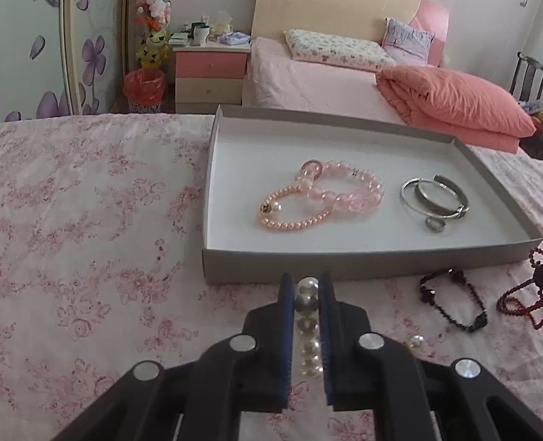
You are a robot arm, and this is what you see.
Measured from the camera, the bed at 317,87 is 129.5 cm away.
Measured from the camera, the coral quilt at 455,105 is 102.2 cm away.
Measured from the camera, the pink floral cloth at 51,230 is 21.3 cm away.
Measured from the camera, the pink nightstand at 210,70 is 168.1 cm away.
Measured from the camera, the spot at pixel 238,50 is 161.6 cm away.
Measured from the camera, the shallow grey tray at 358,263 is 20.2 cm away.
